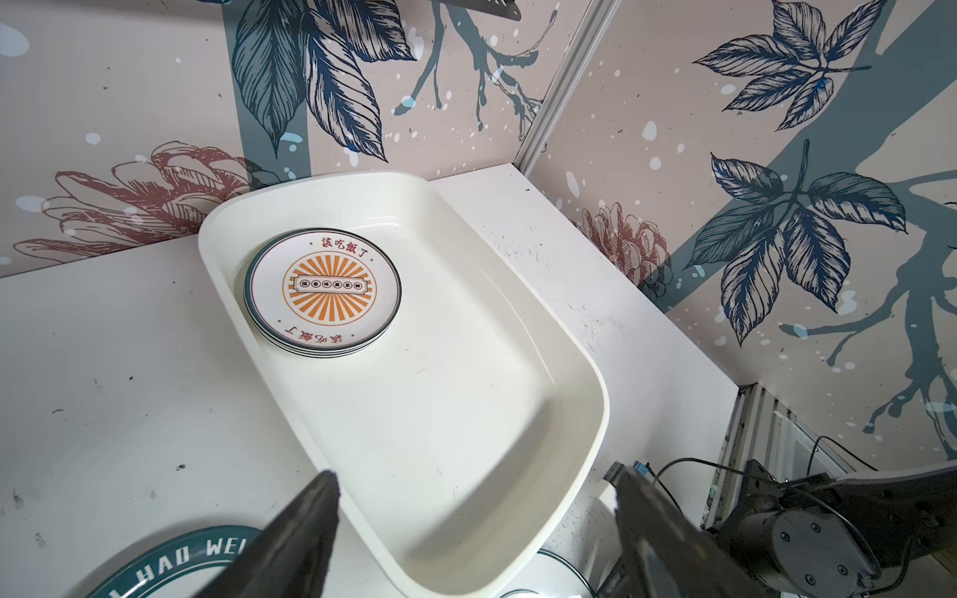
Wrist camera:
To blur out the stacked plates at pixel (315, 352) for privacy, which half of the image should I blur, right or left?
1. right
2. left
2
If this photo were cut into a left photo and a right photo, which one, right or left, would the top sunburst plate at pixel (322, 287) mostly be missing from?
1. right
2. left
1
